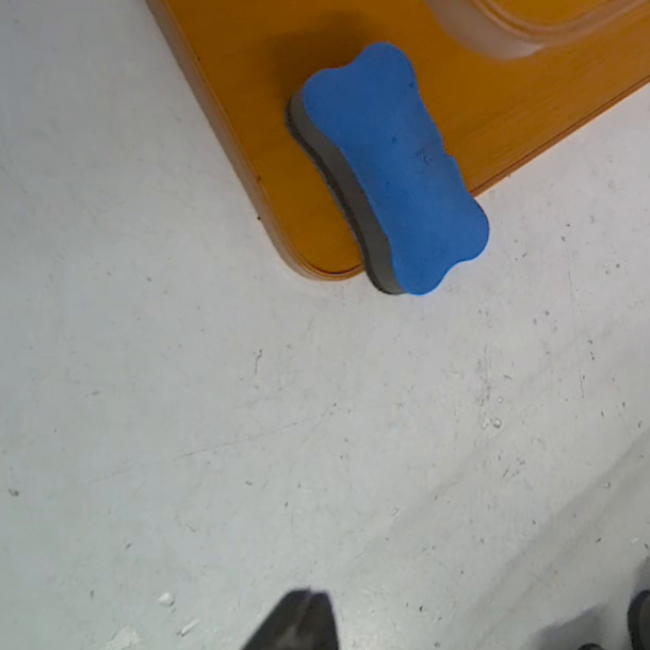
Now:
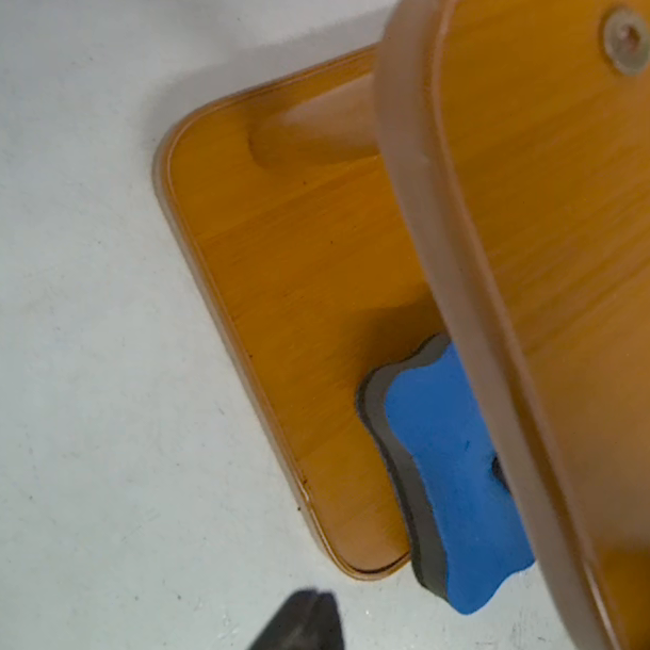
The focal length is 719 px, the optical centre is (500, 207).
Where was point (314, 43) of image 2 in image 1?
out of view
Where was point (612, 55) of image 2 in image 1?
out of view
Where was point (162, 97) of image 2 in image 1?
out of view
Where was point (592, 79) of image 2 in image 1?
out of view
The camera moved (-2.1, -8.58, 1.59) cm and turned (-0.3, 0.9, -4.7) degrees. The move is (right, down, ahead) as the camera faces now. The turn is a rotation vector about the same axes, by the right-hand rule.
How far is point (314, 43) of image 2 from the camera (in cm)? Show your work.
Same point in image 1: out of view, so can't triangulate
Depth ≈ 21.5 cm
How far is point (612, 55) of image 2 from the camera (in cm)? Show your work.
Same point in image 1: out of view, so can't triangulate
Depth ≈ 8.7 cm
